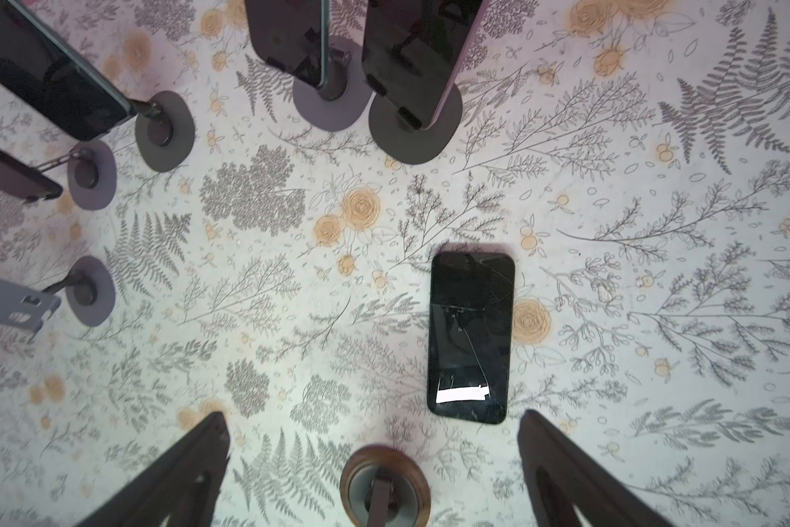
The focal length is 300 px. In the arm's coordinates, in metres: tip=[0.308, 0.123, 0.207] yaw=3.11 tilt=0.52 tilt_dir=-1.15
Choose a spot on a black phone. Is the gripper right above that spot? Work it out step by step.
Black phone: pixel (288, 25)
Going straight down, the gripper lands at: (420, 314)
Error right in the picture ≈ -0.085 m
Error up in the picture ≈ 0.205 m
Picture right, in the arm's axes = (cos(yaw), sin(yaw)) = (cos(3.11), sin(3.11)) = (-1.000, 0.032)
Picture up, in the arm's axes = (-sin(yaw), cos(yaw)) = (-0.032, -1.000)
Move = error right × picture right + error up × picture up = -0.085 × (-1.000, 0.032) + 0.205 × (-0.032, -1.000) = (0.078, -0.208) m
Goal = tip + move = (0.308, 0.123) + (0.078, -0.208) = (0.386, -0.085) m
Length of the move = √(0.078² + (-0.208)²) = 0.222 m
Lined up (within 0.02 m)? 0.222 ≥ 0.02, so no
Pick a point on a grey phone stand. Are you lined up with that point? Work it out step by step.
Grey phone stand: pixel (28, 304)
Going straight down, the gripper lands at: (420, 314)
Error right in the picture ≈ -0.417 m
Error up in the picture ≈ 0.005 m
Picture right, in the arm's axes = (cos(yaw), sin(yaw)) = (cos(3.11), sin(3.11)) = (-1.000, 0.032)
Picture up, in the arm's axes = (-sin(yaw), cos(yaw)) = (-0.032, -1.000)
Move = error right × picture right + error up × picture up = -0.417 × (-1.000, 0.032) + 0.005 × (-0.032, -1.000) = (0.417, -0.018) m
Goal = tip + move = (0.308, 0.123) + (0.417, -0.018) = (0.725, 0.105) m
Length of the move = √(0.417² + (-0.018)²) = 0.417 m
Lined up (within 0.02 m)? 0.417 ≥ 0.02, so no
